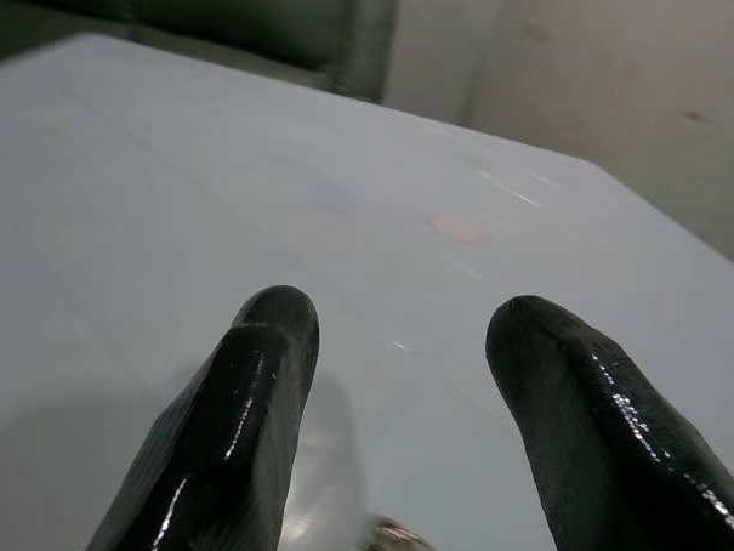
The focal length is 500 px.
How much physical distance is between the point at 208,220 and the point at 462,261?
0.16 meters

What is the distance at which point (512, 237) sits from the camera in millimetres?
386

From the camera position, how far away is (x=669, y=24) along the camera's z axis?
2.842ft

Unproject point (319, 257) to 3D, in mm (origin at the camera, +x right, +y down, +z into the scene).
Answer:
(-26, -9, 266)

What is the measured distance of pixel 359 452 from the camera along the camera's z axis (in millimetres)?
165

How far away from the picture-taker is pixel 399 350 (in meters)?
0.22

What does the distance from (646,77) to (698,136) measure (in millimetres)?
158

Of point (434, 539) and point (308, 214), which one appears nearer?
point (434, 539)

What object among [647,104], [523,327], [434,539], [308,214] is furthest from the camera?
[647,104]

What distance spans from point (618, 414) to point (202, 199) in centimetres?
26.5

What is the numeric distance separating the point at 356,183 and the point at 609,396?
0.33m

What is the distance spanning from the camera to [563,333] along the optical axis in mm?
79

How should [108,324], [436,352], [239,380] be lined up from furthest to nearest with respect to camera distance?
[436,352]
[108,324]
[239,380]

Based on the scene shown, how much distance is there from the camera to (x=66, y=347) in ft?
0.54

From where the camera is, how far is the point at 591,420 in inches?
2.58

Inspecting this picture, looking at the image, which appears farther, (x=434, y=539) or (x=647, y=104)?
(x=647, y=104)

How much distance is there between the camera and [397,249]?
0.30 meters

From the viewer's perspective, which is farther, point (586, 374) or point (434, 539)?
point (434, 539)

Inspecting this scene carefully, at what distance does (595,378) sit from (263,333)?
1.94 inches

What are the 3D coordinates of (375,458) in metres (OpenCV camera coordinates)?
(0.003, 0.062, 0.164)

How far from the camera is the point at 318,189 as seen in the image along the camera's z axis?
13.81 inches

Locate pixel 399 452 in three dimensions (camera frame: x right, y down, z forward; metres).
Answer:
(0.011, 0.062, 0.170)
